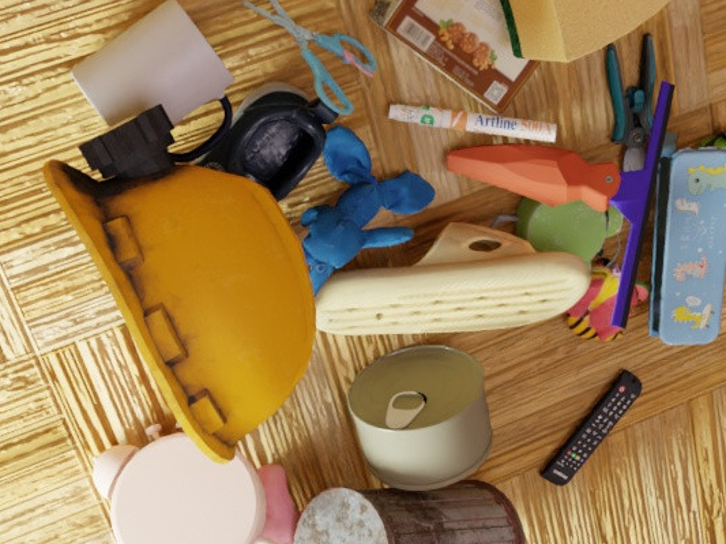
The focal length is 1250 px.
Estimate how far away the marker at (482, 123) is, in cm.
108.8
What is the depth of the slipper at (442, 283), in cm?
114.1
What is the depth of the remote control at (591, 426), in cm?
132.4
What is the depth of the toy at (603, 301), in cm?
123.5
